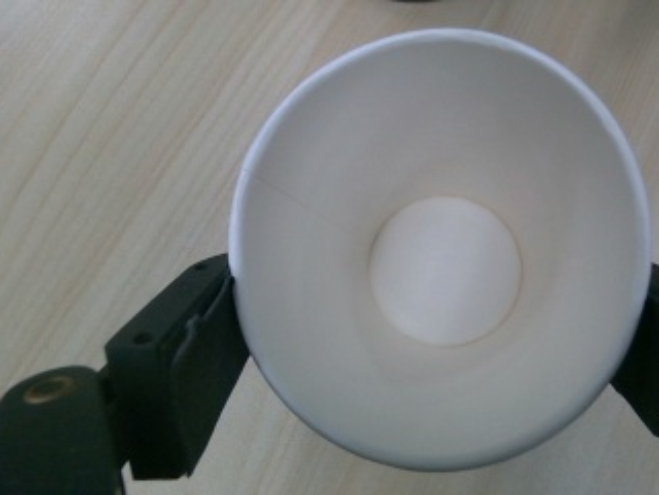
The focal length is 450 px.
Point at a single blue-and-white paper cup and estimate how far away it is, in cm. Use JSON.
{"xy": [441, 248], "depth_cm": 10.9}
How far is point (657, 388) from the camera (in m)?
0.076
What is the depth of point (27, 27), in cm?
20.0
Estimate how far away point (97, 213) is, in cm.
18.7
